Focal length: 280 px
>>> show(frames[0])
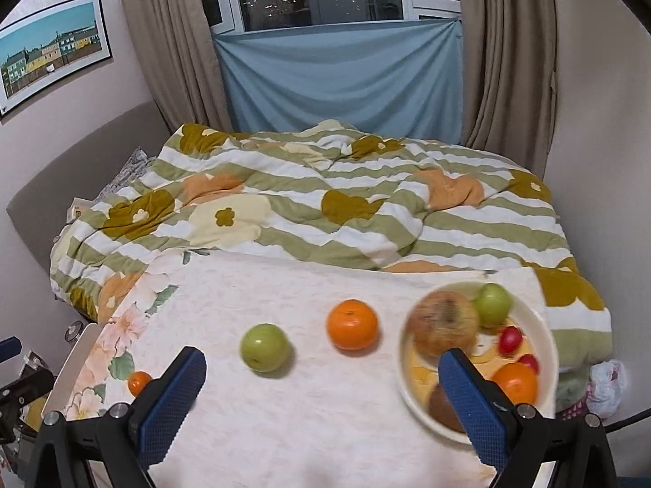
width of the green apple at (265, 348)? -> 5.7 cm
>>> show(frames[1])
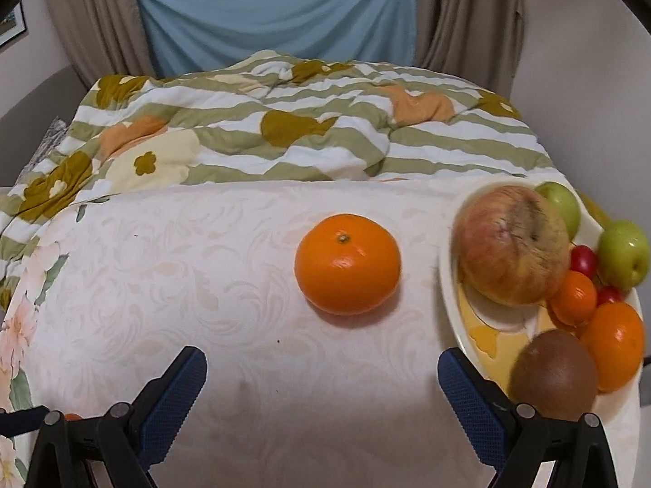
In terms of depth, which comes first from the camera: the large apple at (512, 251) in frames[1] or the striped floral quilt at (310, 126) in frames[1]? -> The large apple
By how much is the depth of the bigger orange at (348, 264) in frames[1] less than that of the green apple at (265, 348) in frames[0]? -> 14.4 cm
